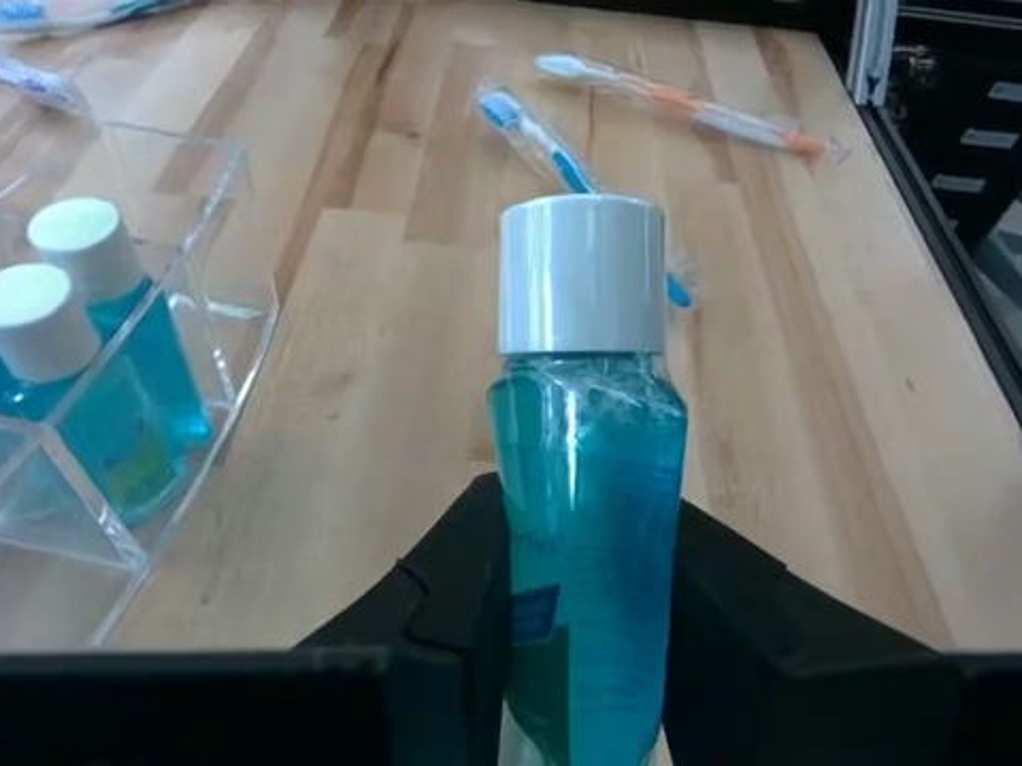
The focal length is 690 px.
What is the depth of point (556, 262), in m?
0.084
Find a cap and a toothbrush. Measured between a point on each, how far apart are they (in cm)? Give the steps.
Cap: at (582, 241), depth ≈ 8.3 cm
Toothbrush: at (569, 67), depth ≈ 43.9 cm
Difference across the image ≈ 19.1 cm
Depth difference = 43.9 - 8.3 = 35.6 cm
Distance = √(difference across the image² + depth difference²) = √(19.1² + 35.6²) = 40.4 cm
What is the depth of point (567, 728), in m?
0.081
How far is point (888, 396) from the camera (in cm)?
29.6
